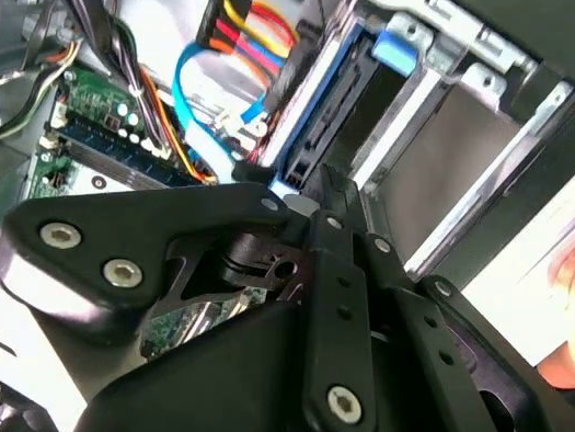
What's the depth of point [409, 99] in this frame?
17.4 cm
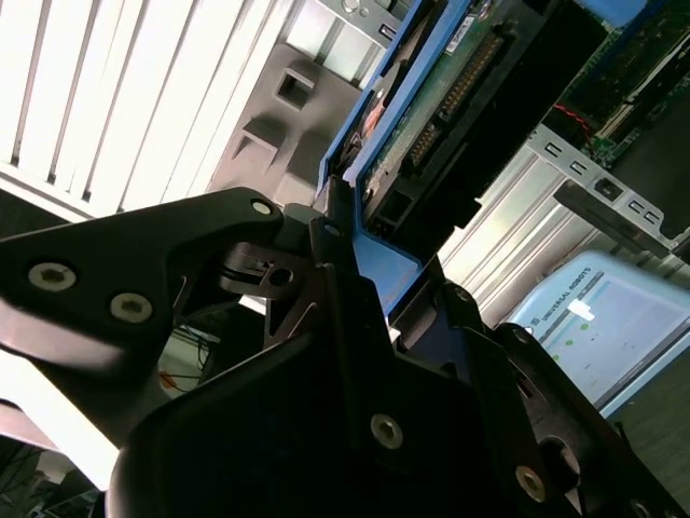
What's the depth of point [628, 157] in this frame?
41.6 cm
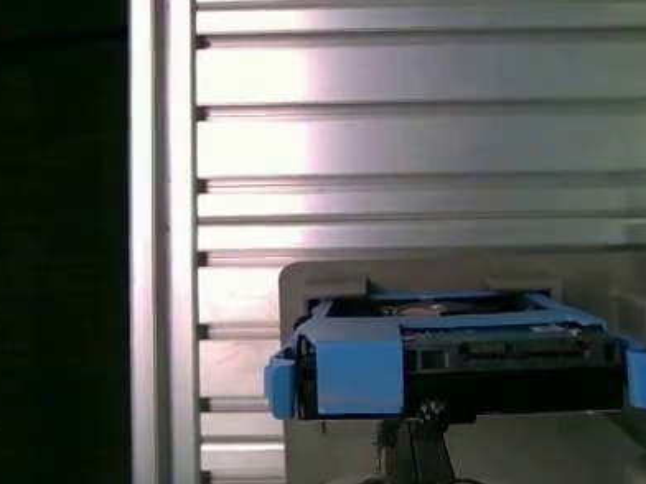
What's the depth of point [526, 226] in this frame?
34.7 cm
